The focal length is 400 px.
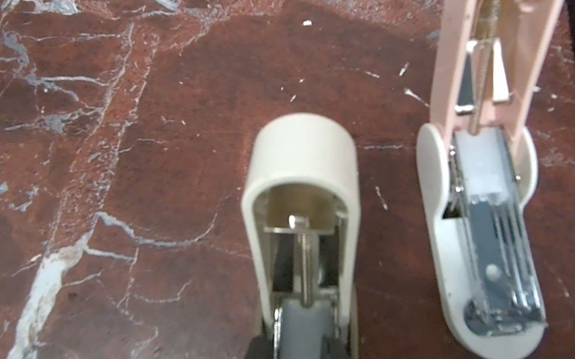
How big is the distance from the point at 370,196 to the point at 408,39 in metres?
0.061

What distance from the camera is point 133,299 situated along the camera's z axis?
14.0 centimetres

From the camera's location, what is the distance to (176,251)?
14.2 cm

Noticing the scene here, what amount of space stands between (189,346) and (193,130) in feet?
0.228

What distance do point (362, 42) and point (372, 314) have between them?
0.093 meters

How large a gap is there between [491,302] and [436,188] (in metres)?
0.033

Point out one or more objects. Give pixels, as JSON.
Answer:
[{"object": "open cream stapler", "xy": [303, 154]}, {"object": "staple strip", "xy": [301, 326]}]

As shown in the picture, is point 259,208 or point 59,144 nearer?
point 259,208

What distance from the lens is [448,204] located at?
0.124 metres

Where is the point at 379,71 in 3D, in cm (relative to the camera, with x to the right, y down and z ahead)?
(3.6, -3.9, 14.9)

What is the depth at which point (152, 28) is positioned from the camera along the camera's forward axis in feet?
0.534

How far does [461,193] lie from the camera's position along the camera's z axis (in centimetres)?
11.9

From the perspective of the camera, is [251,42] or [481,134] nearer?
[481,134]

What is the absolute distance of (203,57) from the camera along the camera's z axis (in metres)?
0.158

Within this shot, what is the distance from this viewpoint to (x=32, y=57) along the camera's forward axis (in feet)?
0.542

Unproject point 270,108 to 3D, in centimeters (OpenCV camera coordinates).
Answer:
(-0.7, -2.6, 15.0)

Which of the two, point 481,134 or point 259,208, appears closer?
point 259,208

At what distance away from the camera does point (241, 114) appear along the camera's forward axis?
15.1cm
